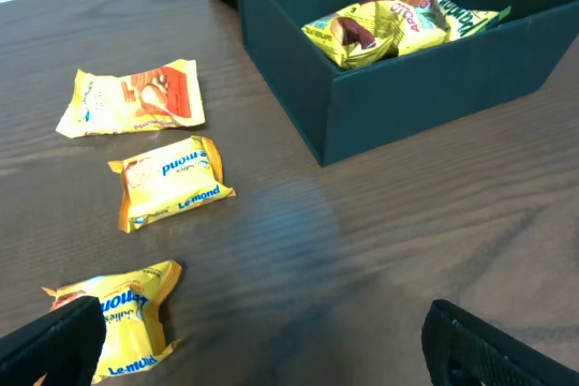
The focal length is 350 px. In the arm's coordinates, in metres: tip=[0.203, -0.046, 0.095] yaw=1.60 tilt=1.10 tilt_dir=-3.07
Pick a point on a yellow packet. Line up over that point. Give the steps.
Yellow packet: at (171, 176)
Spot straight below the gripper: (274, 381)
Error right in the picture ~ -0.068 m
Error up in the picture ~ 0.122 m
Picture right, in the arm's axes = (cos(yaw), sin(yaw)) = (cos(1.60), sin(1.60)) = (-0.029, 1.000)
Picture up, in the arm's axes = (-sin(yaw), cos(yaw)) = (-1.000, -0.029)
Move = error right * picture right + error up * picture up = -0.068 * (-0.029, 1.000) + 0.122 * (-1.000, -0.029) = (-0.120, -0.072) m
Target = tip + move = (0.203, -0.046) + (-0.120, -0.072) = (0.083, -0.118) m
Length of the move = sqrt((-0.120)**2 + (-0.072)**2) = 0.140 m
Lined up before the move (within 0.02 m)? 0.140 >= 0.02, so no
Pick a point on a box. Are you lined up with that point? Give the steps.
Box: at (357, 108)
Spot straight below the gripper: (274, 381)
Error right in the picture ~ 0.057 m
Error up in the picture ~ 0.148 m
Picture right, in the arm's axes = (cos(yaw), sin(yaw)) = (cos(1.60), sin(1.60)) = (-0.029, 1.000)
Picture up, in the arm's axes = (-sin(yaw), cos(yaw)) = (-1.000, -0.029)
Move = error right * picture right + error up * picture up = 0.057 * (-0.029, 1.000) + 0.148 * (-1.000, -0.029) = (-0.150, 0.053) m
Target = tip + move = (0.203, -0.046) + (-0.150, 0.053) = (0.053, 0.007) m
Length of the move = sqrt((-0.150)**2 + 0.053**2) = 0.159 m
Lined up (within 0.02 m)? 0.159 >= 0.02, so no
